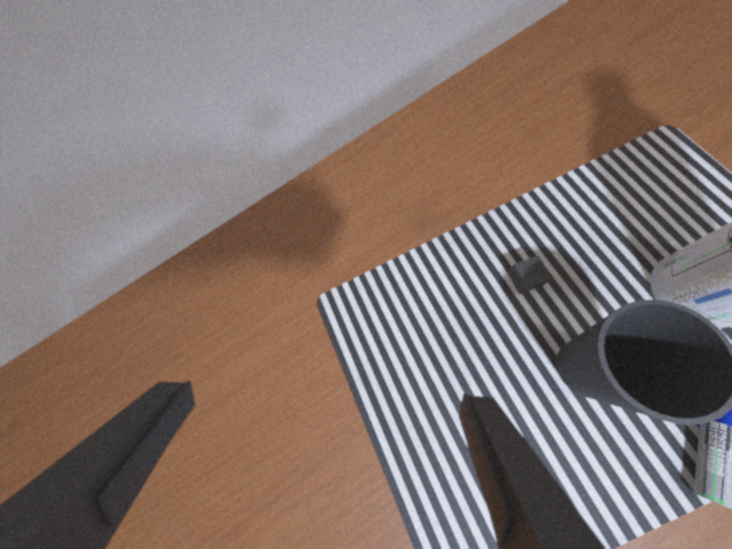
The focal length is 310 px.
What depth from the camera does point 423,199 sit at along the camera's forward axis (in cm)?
34.4

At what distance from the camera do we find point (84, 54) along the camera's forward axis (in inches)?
74.56

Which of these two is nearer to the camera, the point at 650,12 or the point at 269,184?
the point at 650,12

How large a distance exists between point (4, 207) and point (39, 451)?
6.445 ft

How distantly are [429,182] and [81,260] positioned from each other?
1.624m

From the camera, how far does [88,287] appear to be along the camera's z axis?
127.9 centimetres

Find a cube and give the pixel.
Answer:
(528, 275)

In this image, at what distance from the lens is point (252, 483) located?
278mm

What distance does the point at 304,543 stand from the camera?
0.838 ft

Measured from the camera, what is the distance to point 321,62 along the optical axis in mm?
1494

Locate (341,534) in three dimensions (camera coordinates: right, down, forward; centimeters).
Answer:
(-2.0, 21.1, 25.3)

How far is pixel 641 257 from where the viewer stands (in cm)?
28.4

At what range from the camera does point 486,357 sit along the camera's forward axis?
27.9 centimetres

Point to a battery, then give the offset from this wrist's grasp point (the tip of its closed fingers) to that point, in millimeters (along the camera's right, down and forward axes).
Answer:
[715,461], offset (251, 94, 127)

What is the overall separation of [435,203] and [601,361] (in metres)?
0.214

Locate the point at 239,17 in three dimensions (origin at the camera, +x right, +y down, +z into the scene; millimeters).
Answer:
(-705, -1433, 1738)

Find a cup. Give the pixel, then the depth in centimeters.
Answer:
(652, 363), 22.2 centimeters

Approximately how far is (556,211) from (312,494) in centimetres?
34.9

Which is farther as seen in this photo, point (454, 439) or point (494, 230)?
point (494, 230)

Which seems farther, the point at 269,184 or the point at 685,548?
the point at 269,184
